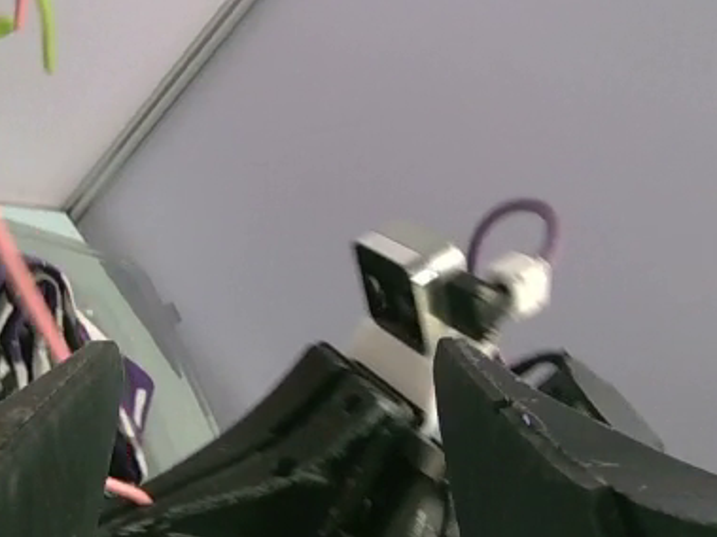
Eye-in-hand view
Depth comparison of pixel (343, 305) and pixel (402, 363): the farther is pixel (343, 305).
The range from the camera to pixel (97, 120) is 1.06 m.
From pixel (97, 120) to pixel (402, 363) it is 0.91 m.
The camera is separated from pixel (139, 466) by 0.70 m.
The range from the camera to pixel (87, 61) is 0.95 m.
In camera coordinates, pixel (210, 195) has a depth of 1.08 m.
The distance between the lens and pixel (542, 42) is 0.91 m.
